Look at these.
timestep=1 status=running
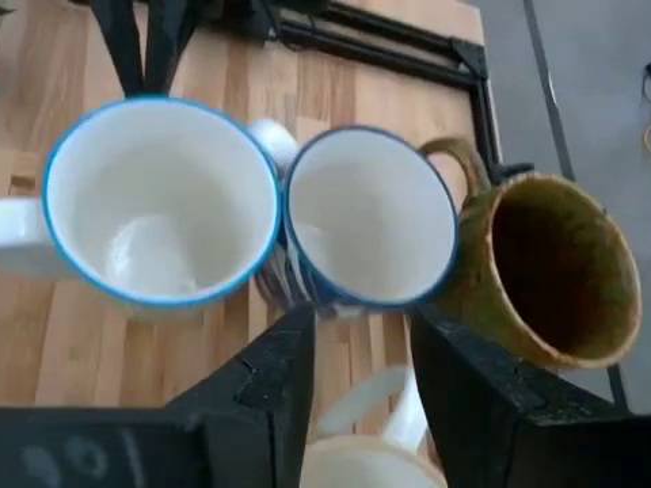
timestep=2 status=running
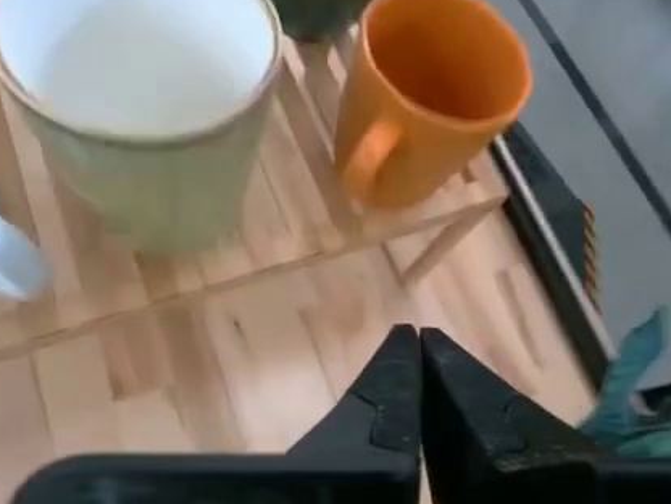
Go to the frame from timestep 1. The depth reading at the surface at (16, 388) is 216 mm.
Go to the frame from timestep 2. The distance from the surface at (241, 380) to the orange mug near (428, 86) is 277 mm.
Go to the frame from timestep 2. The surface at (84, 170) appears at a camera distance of 197 mm.
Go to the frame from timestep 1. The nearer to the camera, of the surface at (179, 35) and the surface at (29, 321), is the surface at (179, 35).
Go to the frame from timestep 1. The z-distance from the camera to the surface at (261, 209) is 176 mm.
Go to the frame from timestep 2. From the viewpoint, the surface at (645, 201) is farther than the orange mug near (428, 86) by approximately 1561 mm.
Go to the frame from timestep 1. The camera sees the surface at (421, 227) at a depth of 211 mm.
